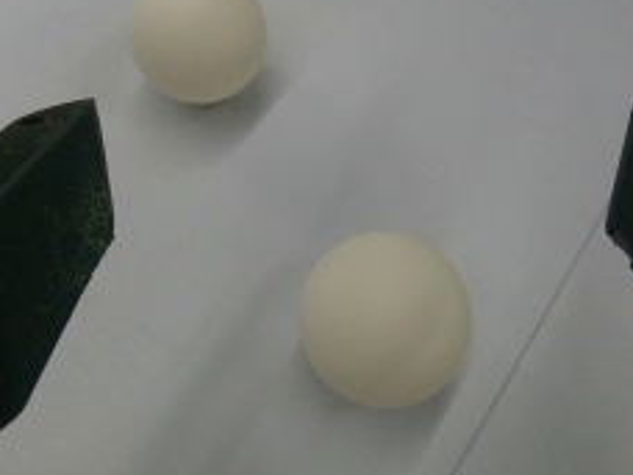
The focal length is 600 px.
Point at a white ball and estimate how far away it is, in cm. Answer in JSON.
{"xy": [384, 309], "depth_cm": 12.6}
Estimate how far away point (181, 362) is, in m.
0.155
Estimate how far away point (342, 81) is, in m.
0.196
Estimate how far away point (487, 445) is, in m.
0.149
